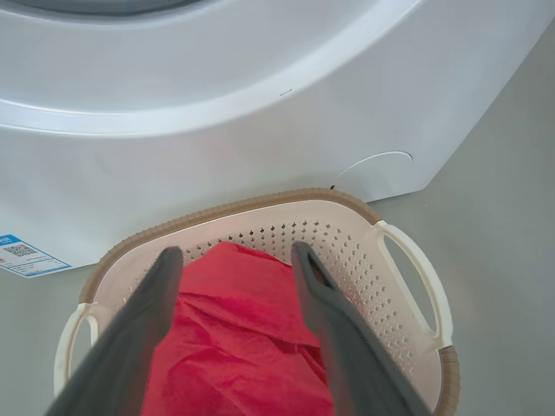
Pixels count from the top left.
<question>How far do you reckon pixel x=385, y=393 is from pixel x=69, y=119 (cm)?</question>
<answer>23.4 cm.</answer>
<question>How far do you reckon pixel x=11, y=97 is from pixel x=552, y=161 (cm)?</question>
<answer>68.3 cm.</answer>
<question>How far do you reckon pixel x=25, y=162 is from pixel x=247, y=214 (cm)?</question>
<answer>19.0 cm.</answer>
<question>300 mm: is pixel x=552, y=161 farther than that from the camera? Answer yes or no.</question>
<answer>Yes.</answer>
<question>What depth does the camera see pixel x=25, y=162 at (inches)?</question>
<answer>7.4 in.</answer>
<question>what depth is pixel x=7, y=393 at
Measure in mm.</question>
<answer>292 mm.</answer>
